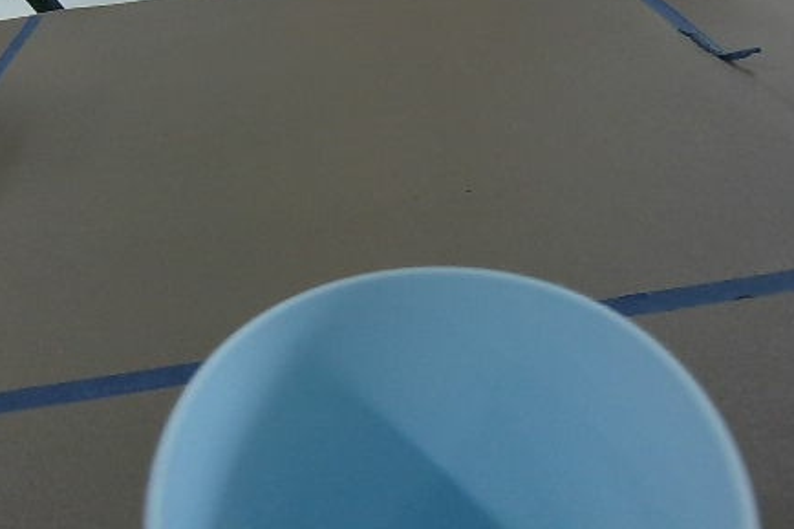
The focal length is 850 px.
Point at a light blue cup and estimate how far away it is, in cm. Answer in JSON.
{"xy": [432, 427], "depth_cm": 16.5}
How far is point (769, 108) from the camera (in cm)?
37.7
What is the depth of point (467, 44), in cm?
47.8
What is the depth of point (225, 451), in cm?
14.5
